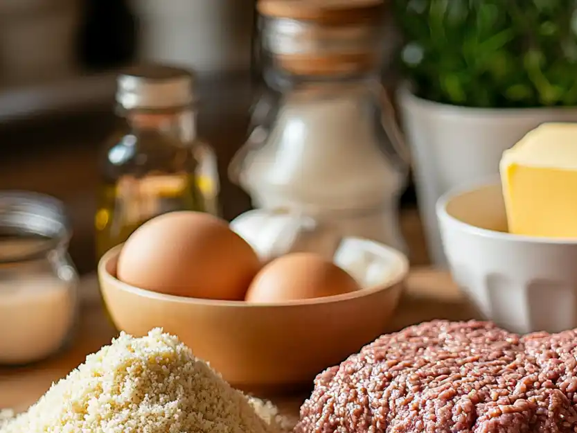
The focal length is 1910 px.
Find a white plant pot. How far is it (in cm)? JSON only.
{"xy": [475, 146], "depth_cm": 102.3}
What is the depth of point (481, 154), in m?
1.025
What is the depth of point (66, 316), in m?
0.912
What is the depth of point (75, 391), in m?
0.750
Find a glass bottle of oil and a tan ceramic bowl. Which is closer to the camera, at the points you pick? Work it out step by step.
Glass bottle of oil: at (154, 155), depth ≈ 95.4 cm
Tan ceramic bowl: at (267, 326), depth ≈ 83.4 cm
Compare the depths: 83.4 < 95.4
Closer: tan ceramic bowl
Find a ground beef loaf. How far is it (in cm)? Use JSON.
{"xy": [493, 411], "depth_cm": 72.1}
